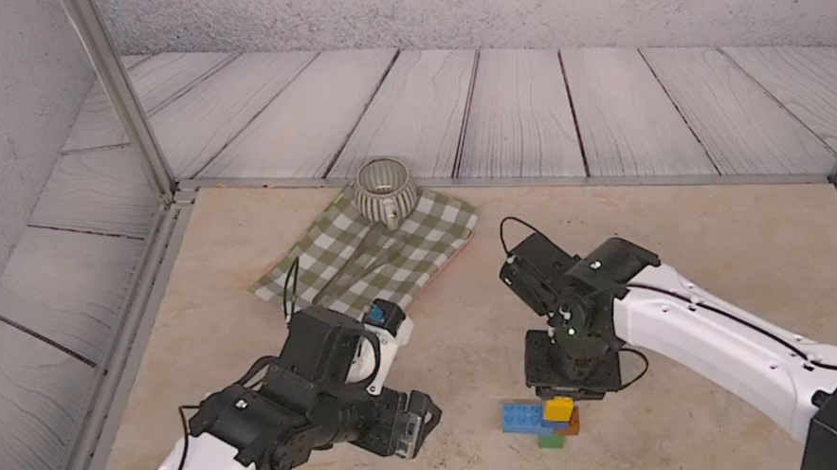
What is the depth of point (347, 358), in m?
0.641
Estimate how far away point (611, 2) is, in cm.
102.7
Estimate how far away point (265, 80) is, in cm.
111.5
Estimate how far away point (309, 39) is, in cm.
106.9
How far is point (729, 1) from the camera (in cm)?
102.7
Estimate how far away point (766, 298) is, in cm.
107.5
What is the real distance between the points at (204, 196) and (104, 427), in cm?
42.1
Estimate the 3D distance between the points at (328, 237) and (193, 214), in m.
0.246
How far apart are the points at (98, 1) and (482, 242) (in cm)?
65.9
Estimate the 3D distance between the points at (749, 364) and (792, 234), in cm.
72.7
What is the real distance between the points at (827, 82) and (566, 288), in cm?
75.9
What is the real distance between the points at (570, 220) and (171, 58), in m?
0.673
